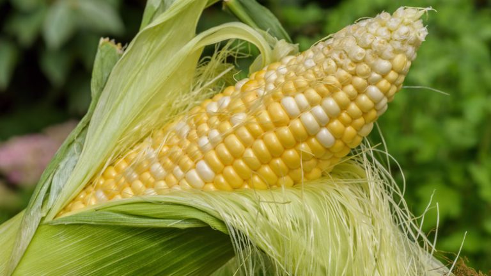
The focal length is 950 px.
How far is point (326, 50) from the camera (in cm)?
37.5
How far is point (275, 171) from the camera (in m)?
0.379
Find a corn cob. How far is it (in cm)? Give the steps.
Location: (274, 118)
Edge pixels: (64, 210), (425, 33)
Size in pixels = sqrt((425 - 64)^2 + (210 - 33)^2) = 402 px
Actual size ≈ 16.0 cm
Depth = focal length * actual size / size in pixels = 950 * 16.0 / 402 = 37.8 cm
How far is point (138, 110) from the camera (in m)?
0.403
